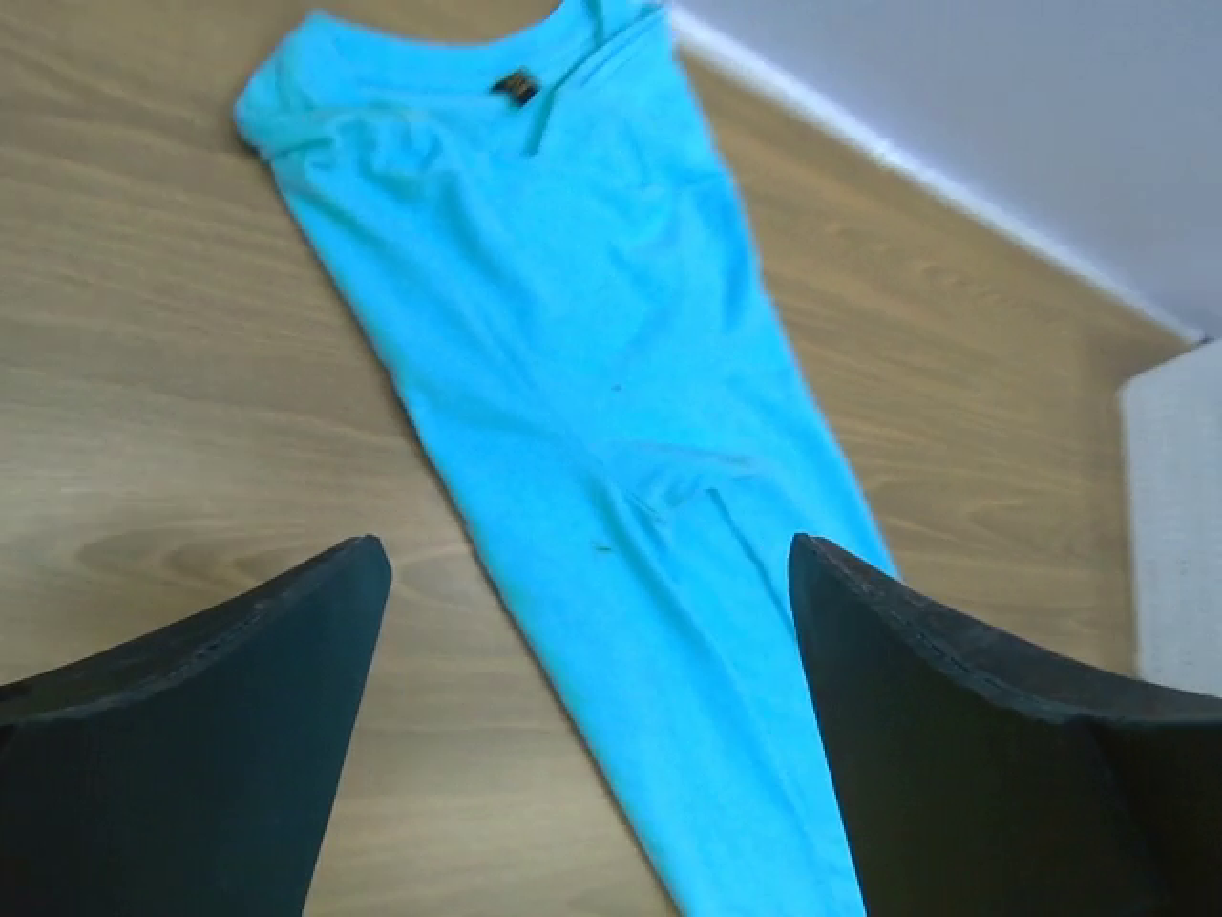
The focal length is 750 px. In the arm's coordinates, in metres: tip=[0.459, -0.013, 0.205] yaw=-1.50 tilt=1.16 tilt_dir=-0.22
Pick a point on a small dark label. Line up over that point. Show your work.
Small dark label: pixel (520, 85)
Going straight down, the gripper lands at: (354, 579)
Offset right in the image ≈ 0.058 m
Offset up in the image ≈ 0.235 m
Image right, in the arm's axes = (cos(yaw), sin(yaw)) = (cos(-1.50), sin(-1.50)) = (0.071, -0.997)
Image up, in the arm's axes = (-sin(yaw), cos(yaw)) = (0.997, 0.071)
Move = offset right · image right + offset up · image up = 0.058 · (0.071, -0.997) + 0.235 · (0.997, 0.071) = (0.238, -0.041) m
New position = tip + move = (0.459, -0.013) + (0.238, -0.041) = (0.697, -0.054) m
Length of the move = √(0.238² + (-0.041)²) = 0.242 m
Lined up before moving (within 0.02 m)? 0.242 ≥ 0.02, so no
